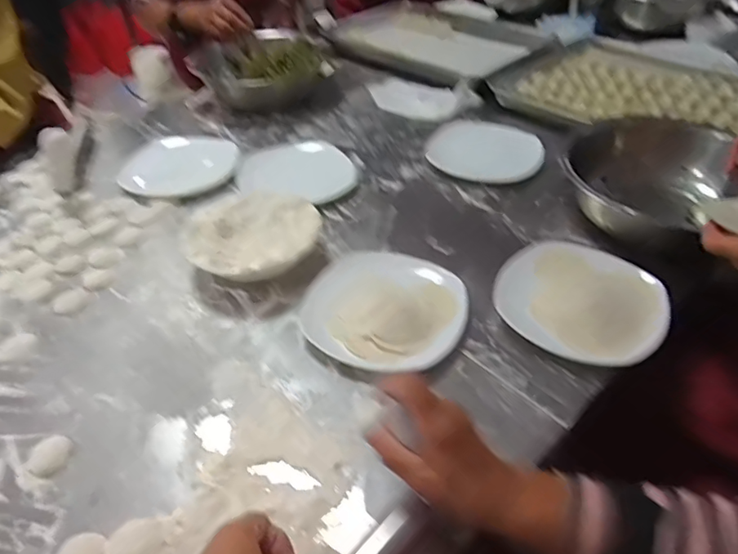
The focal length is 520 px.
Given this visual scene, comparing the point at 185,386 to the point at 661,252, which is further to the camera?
the point at 661,252

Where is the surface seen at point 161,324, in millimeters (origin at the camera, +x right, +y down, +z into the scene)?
(-247, 57, 618)

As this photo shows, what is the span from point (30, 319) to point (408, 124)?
0.695m

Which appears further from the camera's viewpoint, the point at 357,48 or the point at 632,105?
the point at 357,48

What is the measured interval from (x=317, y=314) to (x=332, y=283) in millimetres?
51

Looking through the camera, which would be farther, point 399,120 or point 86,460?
point 399,120

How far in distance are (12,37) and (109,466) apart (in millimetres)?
821

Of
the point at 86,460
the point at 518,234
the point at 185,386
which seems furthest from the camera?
the point at 518,234

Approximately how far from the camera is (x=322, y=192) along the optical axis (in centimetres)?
84.4

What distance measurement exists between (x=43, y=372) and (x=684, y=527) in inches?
23.93

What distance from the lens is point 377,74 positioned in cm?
117.6

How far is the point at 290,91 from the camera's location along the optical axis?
3.425ft

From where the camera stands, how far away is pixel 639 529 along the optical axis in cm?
35.7

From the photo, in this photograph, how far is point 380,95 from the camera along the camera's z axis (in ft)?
3.586

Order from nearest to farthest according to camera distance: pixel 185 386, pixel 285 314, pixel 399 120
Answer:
1. pixel 185 386
2. pixel 285 314
3. pixel 399 120

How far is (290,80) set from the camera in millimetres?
1031

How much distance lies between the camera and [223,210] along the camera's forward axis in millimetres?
691

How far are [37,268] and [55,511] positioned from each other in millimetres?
361

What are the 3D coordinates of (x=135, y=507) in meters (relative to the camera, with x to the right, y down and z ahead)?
(-0.203, 0.200, 0.451)

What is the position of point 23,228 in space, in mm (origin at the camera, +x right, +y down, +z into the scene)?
(-503, -71, 756)

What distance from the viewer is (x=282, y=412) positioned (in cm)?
52.0

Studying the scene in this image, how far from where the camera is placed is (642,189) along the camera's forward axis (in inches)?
31.61

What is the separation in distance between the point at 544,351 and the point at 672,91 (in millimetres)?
764
